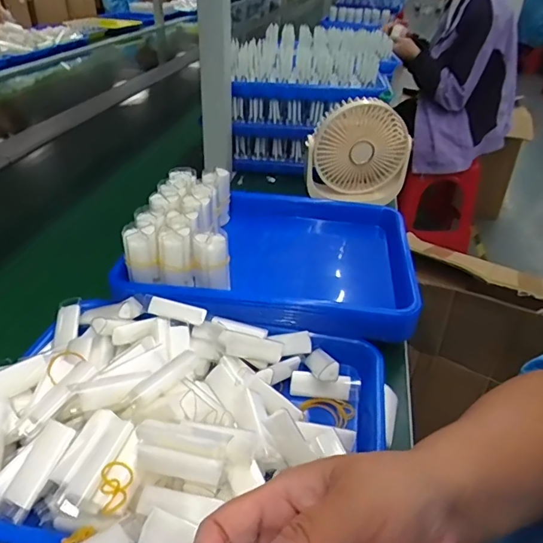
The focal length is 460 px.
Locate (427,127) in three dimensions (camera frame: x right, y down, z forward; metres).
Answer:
(0.553, -0.510, 1.633)

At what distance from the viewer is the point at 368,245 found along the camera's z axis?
0.658 meters

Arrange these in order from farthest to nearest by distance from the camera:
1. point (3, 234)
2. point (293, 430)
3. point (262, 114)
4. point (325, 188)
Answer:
point (3, 234) → point (262, 114) → point (325, 188) → point (293, 430)

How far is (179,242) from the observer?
46.3cm

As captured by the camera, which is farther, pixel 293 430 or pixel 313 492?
pixel 293 430

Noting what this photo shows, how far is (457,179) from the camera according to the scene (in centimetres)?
186.6

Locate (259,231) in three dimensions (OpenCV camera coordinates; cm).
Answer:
(-1.8, -5.8, 66.1)

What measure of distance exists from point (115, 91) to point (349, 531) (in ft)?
8.385

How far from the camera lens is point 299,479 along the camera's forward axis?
0.214 metres

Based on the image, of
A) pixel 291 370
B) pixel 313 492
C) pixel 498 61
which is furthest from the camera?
pixel 498 61

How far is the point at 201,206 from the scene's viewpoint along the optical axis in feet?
1.709

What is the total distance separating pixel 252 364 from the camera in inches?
17.33

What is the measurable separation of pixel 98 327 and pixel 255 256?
0.275 m

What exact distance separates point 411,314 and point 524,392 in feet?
0.516

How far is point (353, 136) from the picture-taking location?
0.690 meters

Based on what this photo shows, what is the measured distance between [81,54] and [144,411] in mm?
1846

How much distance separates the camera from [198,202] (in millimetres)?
523

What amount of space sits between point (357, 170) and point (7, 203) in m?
2.023

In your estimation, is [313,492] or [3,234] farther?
[3,234]

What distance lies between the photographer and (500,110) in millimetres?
1843

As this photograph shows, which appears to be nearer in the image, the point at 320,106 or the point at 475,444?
the point at 475,444

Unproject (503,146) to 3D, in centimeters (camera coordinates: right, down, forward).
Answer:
(101.2, -54.4, 201.0)

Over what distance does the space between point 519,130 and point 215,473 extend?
224.7cm
